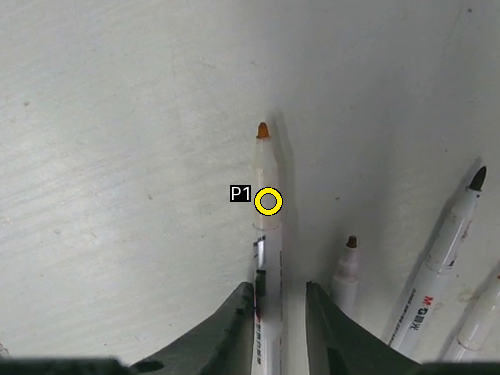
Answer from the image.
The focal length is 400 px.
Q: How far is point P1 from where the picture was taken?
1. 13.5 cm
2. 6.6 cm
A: 1
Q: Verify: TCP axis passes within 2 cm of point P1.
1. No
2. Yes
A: 1
